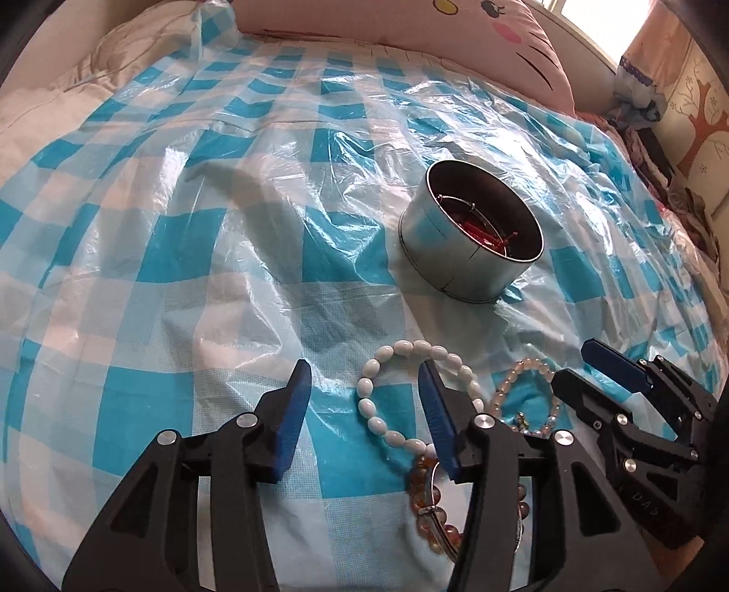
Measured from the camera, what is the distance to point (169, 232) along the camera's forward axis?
0.494ft

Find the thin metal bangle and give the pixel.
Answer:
(435,524)

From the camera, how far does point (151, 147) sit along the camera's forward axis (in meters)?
0.170

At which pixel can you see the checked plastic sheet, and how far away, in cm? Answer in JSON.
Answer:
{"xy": [182, 255], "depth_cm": 14.5}

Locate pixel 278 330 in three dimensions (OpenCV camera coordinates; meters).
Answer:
(-0.041, 0.017, 0.132)

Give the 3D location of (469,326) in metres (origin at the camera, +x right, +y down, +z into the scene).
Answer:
(0.067, 0.019, 0.166)

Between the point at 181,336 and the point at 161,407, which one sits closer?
the point at 161,407

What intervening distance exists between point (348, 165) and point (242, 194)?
8.8cm

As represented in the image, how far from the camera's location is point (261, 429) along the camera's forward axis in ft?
0.238

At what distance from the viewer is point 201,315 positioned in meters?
0.125

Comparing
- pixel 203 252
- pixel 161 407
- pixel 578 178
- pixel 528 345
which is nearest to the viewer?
pixel 161 407

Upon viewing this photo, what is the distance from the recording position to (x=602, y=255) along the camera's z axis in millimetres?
224

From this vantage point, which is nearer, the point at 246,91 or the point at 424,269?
the point at 424,269

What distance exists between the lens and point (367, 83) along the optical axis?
15.27 inches

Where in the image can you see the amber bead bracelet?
(424, 497)

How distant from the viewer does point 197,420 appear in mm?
97

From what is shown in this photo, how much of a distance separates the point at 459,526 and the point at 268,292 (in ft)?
0.503

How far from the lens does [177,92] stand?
0.830ft

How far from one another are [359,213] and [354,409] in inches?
4.94

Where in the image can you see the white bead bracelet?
(387, 392)
